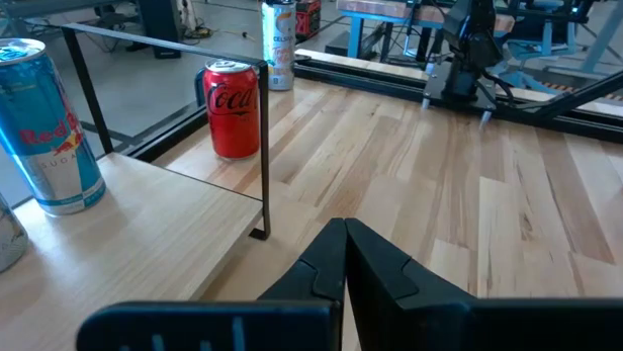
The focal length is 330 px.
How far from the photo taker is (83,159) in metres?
0.279

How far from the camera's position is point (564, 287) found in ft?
0.995

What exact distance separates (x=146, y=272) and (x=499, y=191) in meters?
0.408

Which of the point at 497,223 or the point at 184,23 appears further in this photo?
the point at 184,23

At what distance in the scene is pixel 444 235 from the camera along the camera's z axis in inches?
13.89

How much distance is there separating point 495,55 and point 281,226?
45.8 cm

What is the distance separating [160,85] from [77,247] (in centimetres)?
294.8

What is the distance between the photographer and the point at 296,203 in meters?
0.384

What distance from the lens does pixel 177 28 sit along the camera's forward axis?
10.958ft

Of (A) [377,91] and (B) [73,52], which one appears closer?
(B) [73,52]

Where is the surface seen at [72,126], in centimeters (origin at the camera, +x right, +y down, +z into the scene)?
(-19.2, -3.9, 26.3)

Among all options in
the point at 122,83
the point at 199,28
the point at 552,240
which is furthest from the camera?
the point at 199,28

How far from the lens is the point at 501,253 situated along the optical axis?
33.5cm

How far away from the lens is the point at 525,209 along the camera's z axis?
390 mm

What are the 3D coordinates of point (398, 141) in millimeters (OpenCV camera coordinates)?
(136, -53, 509)

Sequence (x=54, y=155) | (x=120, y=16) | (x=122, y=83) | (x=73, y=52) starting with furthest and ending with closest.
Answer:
(x=120, y=16), (x=122, y=83), (x=73, y=52), (x=54, y=155)

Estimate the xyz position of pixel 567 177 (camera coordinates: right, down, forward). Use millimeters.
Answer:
(358, 3, 448)

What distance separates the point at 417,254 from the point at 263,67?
23.1 centimetres

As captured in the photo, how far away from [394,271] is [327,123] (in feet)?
1.593

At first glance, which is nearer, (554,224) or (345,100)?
(554,224)

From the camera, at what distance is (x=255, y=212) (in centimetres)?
30.4

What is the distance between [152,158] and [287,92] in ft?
0.968

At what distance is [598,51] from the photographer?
321.4 cm
